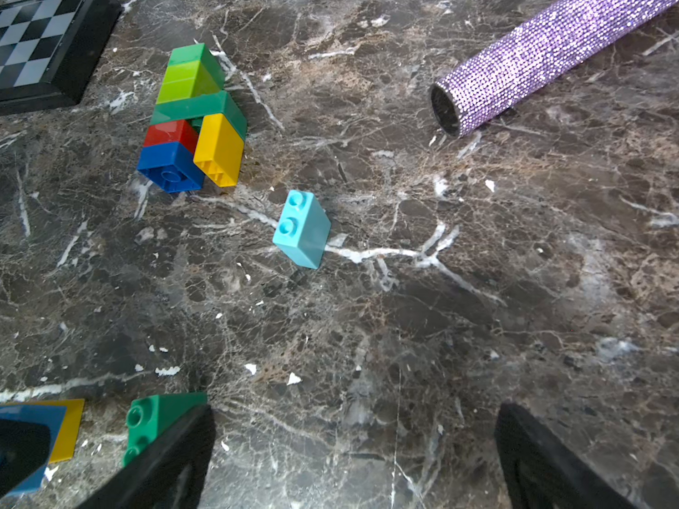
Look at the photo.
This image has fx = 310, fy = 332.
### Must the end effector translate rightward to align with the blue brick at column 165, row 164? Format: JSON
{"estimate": false}

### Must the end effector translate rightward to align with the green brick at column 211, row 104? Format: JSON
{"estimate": false}

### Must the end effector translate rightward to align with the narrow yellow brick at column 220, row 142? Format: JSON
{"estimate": false}

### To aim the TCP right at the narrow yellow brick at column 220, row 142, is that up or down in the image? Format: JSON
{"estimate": "up"}

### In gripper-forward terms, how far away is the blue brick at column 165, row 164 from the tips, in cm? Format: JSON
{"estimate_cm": 15.5}

